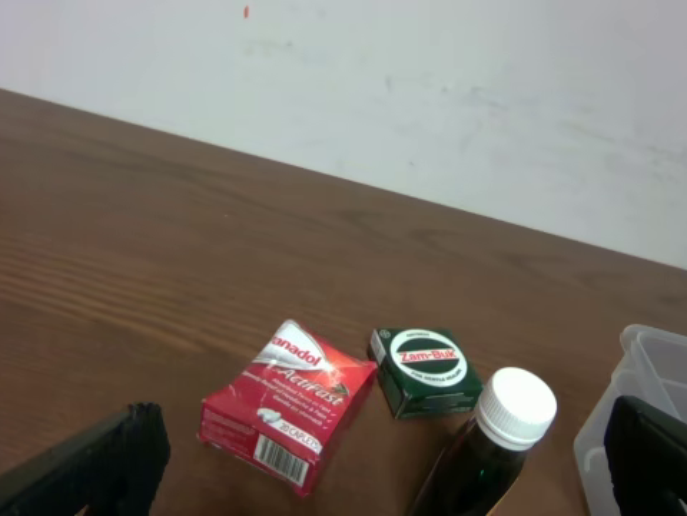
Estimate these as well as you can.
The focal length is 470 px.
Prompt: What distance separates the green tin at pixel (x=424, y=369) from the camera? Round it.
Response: Around 32 centimeters.

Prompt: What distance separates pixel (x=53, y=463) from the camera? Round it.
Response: Around 7 centimeters.

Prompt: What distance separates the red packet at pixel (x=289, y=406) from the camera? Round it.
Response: Around 26 centimeters.

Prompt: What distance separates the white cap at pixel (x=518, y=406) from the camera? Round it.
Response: Around 19 centimeters.

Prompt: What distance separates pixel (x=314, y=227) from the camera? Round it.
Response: Around 51 centimeters.

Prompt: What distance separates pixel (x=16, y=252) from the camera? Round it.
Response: Around 38 centimeters.

